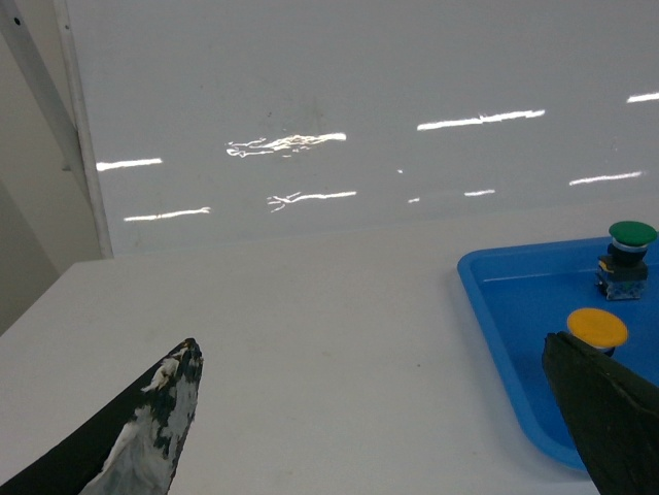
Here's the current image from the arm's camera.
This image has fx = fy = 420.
hey which is further back, the yellow cap seen at column 597, row 326 or the surface at column 592, row 417
the yellow cap seen at column 597, row 326
Which is farther from the spot the photo was taken from, the surface at column 290, row 53 or the surface at column 581, row 243?
the surface at column 290, row 53
Nearer to camera: the surface at column 369, row 264, or the surface at column 275, row 437?
the surface at column 275, row 437
Distance of the surface at column 194, row 292 from the lens? (in meters)
0.559m
How far off is the surface at column 326, row 421 from whoever took this picture? (in meters)
0.362m
Quick check: how far is the surface at column 592, row 417 from the yellow cap seen at column 597, row 326? (in meters)
0.260m
Estimate how far the surface at column 290, row 53 lies from the surface at column 194, row 292 in the physical scene. (in meters)
0.383m
Find the distance between the surface at column 369, row 264 and the surface at column 326, row 421. (in meters)
0.243m
